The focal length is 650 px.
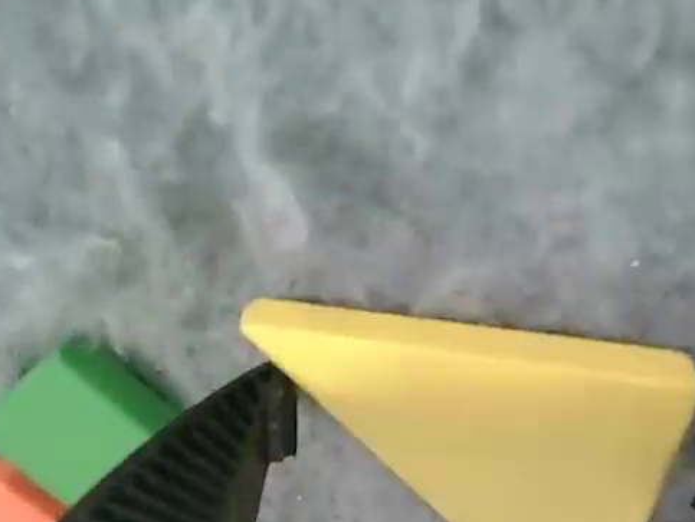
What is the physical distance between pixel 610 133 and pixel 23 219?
99 mm

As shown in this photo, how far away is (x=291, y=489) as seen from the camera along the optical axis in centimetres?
14.5

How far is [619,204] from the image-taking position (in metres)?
0.10

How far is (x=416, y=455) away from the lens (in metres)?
0.12

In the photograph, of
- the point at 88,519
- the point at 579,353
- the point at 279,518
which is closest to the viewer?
the point at 88,519

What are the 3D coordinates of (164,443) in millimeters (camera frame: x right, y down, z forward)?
(-27, 27, 97)

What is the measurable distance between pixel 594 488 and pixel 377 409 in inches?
1.63

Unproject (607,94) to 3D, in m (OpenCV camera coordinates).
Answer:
(0.036, -0.023, 0.093)

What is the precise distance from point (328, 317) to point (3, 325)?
0.224 feet

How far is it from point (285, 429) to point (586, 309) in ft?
0.18

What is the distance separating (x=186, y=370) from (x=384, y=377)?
42mm

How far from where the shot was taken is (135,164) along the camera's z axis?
108 millimetres

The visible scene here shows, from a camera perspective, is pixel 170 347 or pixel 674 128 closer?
pixel 674 128

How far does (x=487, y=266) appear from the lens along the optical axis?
0.357 feet

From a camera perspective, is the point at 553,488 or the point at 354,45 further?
the point at 553,488

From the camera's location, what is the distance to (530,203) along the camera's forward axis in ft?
0.33

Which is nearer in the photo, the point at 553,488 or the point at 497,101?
the point at 497,101

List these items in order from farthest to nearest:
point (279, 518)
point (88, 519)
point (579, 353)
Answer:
point (279, 518) > point (579, 353) > point (88, 519)

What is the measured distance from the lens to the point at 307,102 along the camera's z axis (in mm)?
98

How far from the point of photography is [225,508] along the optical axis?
0.297 feet

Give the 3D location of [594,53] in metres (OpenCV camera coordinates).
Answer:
(0.033, -0.028, 0.090)

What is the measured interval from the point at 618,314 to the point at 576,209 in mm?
21

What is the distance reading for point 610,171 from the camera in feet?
0.32
